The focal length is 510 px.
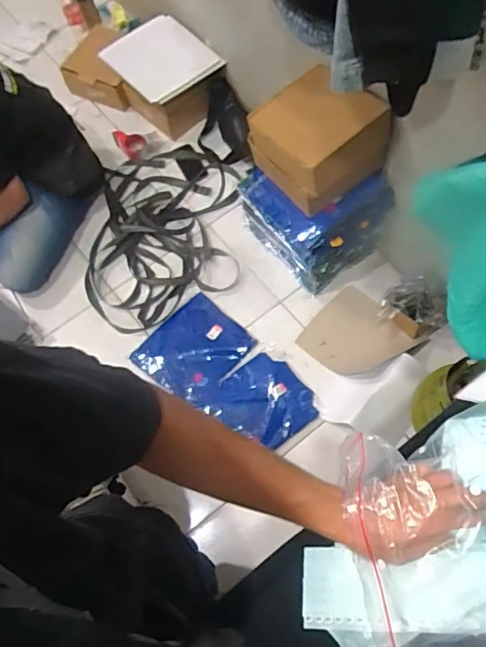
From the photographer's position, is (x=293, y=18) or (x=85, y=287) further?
(x=85, y=287)

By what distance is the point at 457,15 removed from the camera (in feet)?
2.560

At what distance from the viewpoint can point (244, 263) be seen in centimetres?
173.3

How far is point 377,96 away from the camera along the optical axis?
1.218 m

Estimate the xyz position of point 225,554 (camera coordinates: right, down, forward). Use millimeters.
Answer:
(-43, 622, 1326)

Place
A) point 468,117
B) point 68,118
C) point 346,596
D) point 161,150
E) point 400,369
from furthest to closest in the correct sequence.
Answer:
point 161,150 → point 68,118 → point 400,369 → point 468,117 → point 346,596

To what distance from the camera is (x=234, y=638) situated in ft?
1.222

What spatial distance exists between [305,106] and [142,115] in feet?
2.929

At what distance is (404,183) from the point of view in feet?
4.615

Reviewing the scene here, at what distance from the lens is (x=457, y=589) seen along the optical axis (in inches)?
20.11

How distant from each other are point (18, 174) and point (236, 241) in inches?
25.79

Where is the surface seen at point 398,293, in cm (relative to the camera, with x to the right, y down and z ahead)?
(45.5, -8.3, 147.9)

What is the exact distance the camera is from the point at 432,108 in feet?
3.928

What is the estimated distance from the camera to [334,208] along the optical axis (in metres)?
1.411

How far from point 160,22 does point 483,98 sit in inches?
45.79

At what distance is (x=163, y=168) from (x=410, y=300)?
3.159 feet

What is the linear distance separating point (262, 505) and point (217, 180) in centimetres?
147.7

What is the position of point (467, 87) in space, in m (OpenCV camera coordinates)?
(0.470, -0.481, 1.093)

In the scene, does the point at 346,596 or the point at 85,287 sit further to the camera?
the point at 85,287

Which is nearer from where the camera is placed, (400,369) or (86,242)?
(400,369)

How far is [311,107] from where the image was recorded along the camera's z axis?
125.1 cm

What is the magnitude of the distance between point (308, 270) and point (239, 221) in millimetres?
372

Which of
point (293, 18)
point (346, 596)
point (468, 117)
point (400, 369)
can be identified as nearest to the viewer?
point (346, 596)
